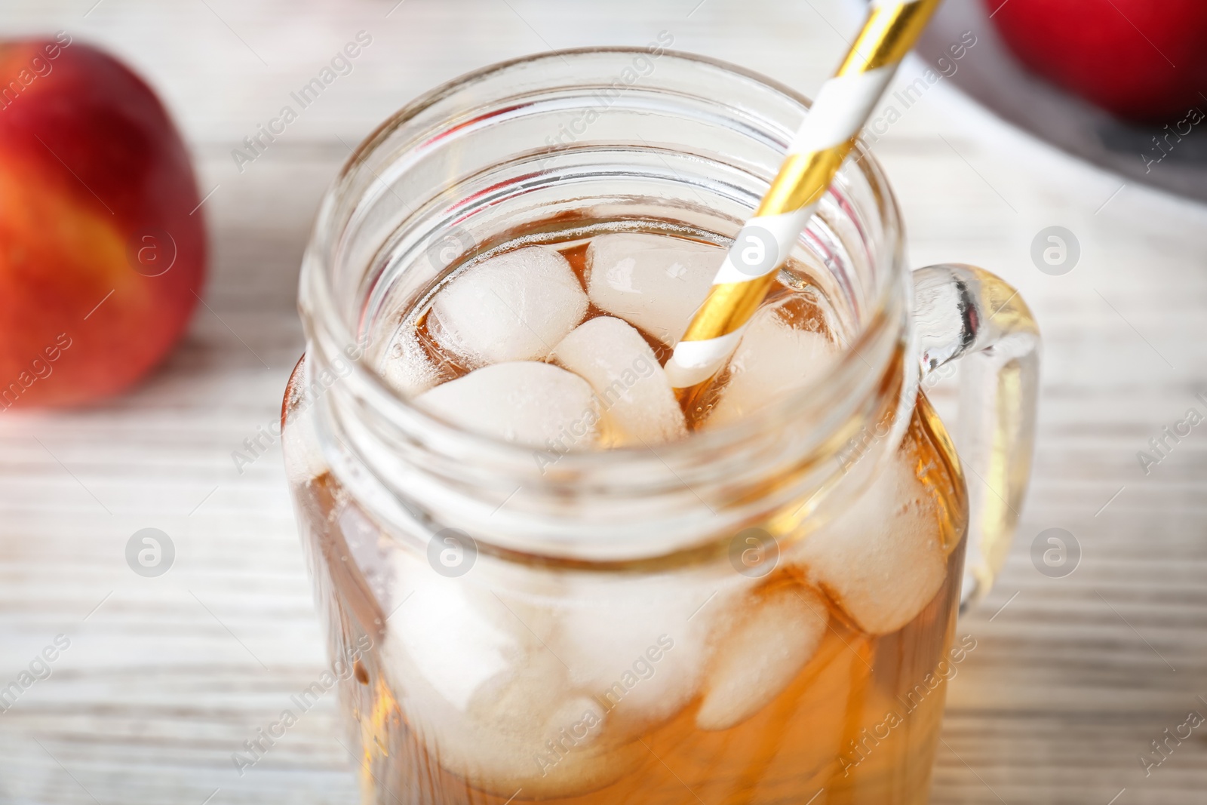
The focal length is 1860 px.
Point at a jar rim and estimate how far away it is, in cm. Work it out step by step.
Location: (682, 448)
Edge pixels: (305, 269), (904, 303)
Apparent span = √((904 − 305)² + (303 − 269)²) = 600 px
Physical span ≈ 6.8 cm
Depth = focal length × physical span / apparent span = 1860 × 6.8 / 600 = 21.1 cm
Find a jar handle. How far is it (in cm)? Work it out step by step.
Location: (984, 398)
Edge pixels: (969, 265), (984, 597)
Apparent span = √((984 − 969)² + (597 − 265)²) = 332 px
Physical span ≈ 4.6 cm
Depth = focal length × physical span / apparent span = 1860 × 4.6 / 332 = 25.8 cm
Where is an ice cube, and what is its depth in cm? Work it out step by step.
Location: (882, 548)
Edge pixels: (856, 623), (909, 437)
Apparent span = √((909 − 856)² + (623 − 437)²) = 193 px
Physical span ≈ 2.4 cm
Depth = focal length × physical span / apparent span = 1860 × 2.4 / 193 = 23.1 cm
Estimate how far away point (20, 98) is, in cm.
32.9
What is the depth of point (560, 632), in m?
0.216
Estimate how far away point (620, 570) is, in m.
0.210
